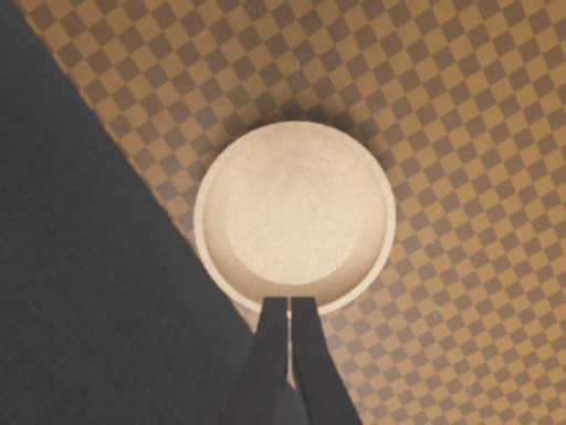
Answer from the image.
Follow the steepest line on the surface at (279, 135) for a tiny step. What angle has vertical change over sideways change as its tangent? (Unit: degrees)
57 degrees

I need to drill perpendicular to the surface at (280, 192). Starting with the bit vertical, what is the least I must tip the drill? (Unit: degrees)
0 degrees

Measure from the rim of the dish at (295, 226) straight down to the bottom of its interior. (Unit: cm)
1.3cm

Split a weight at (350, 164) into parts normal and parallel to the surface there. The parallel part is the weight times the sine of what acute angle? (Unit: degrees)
49 degrees

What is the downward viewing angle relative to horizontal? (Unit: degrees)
79 degrees

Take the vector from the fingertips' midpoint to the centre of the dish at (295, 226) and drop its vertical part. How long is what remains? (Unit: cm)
1.8cm

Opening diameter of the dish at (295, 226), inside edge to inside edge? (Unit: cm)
9.5cm

